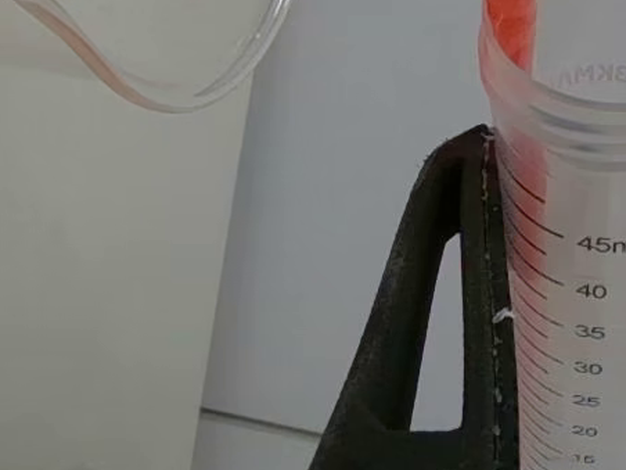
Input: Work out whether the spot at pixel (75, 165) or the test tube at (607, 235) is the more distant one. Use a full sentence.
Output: Out of the spot at pixel (75, 165) and the test tube at (607, 235), the one further from the camera is the spot at pixel (75, 165).
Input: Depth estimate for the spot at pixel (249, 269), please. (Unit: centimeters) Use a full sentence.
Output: Along the camera's viewing axis, the spot at pixel (249, 269) is 42.5 cm out.
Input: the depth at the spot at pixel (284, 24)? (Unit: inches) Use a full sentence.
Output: Looking through the camera, the spot at pixel (284, 24) is about 16.0 in away.
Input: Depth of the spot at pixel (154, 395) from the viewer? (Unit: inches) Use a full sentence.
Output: The spot at pixel (154, 395) lies at roughly 14.7 in from the camera.
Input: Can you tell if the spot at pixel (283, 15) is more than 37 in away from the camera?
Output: No
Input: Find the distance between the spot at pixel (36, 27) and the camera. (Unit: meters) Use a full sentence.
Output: The spot at pixel (36, 27) lies at roughly 0.266 m from the camera.
